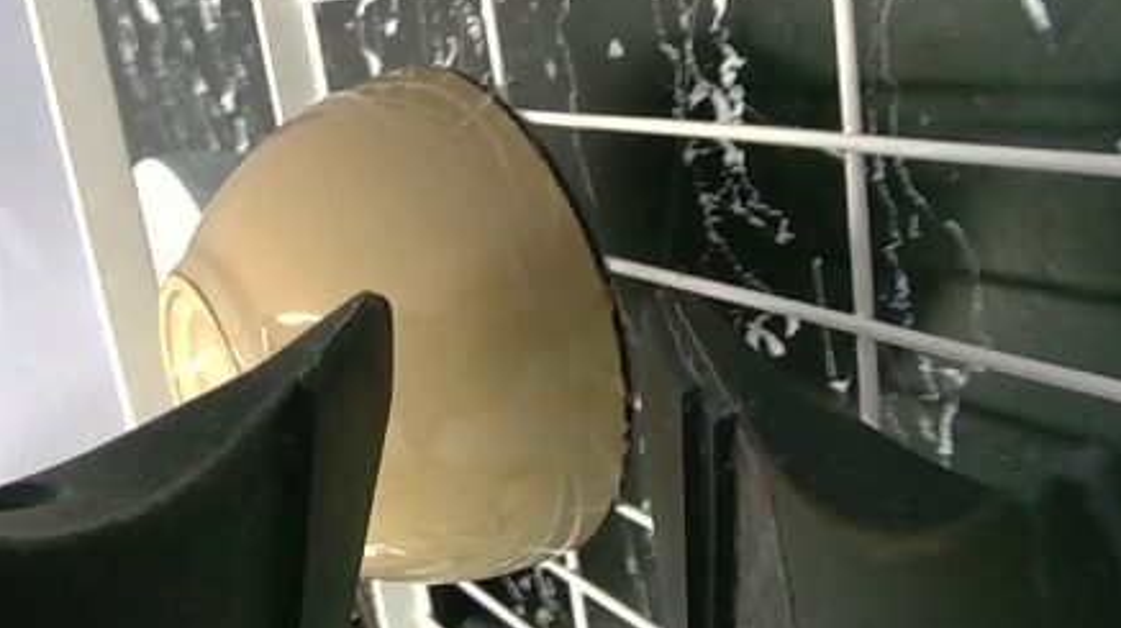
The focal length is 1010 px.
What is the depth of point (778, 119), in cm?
20.5
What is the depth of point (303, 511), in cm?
10.2
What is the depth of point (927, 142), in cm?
17.9
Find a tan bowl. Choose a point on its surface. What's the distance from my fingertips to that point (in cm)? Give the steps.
Where the fingertips would meet: pixel (516, 310), depth ≈ 14.9 cm
Tan bowl: pixel (442, 342), depth ≈ 16.9 cm
Ahead = object depth - fingertip depth = 16.9 - 14.9 = 2.0 cm
Right of the fingertips ≈ -1.3 cm
Down from the fingertips ≈ 0.8 cm
Straight-line distance = sqrt(ahead^2 + right^2 + down^2) = sqrt(2.0^2 + (-1.3)^2 + 0.8^2) = 2.5 cm
